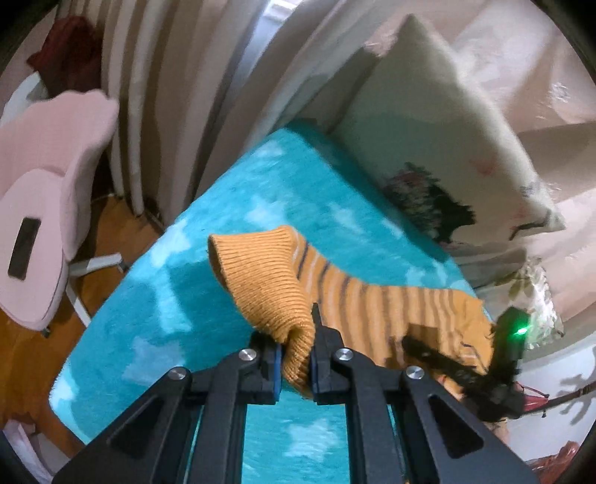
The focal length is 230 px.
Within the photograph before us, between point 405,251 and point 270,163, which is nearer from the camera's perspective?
point 270,163

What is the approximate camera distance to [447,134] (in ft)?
0.68

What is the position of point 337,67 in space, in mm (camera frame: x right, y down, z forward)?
(58, -250, 241)

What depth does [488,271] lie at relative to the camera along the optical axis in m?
0.42

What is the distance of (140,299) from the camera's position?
0.15 meters

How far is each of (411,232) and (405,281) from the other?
3.95 inches

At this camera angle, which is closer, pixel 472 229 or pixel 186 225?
pixel 186 225

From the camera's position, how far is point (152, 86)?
16.48 inches

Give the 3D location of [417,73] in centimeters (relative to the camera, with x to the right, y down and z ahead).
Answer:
(14.1, -20.4, 18.0)

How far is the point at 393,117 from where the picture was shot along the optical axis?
0.25 m

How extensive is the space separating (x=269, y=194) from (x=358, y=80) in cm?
21.2

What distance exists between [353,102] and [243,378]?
0.35m

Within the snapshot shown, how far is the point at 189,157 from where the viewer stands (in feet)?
1.48

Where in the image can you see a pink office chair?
(48, 156)

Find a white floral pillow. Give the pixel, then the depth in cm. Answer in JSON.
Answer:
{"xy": [440, 149], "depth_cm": 22.9}

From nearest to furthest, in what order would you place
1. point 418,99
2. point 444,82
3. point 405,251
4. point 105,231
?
point 444,82 → point 418,99 → point 405,251 → point 105,231

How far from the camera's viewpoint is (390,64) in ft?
0.65

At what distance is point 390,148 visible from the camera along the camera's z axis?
0.28 m

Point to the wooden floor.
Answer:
(22, 346)

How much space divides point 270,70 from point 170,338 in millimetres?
376
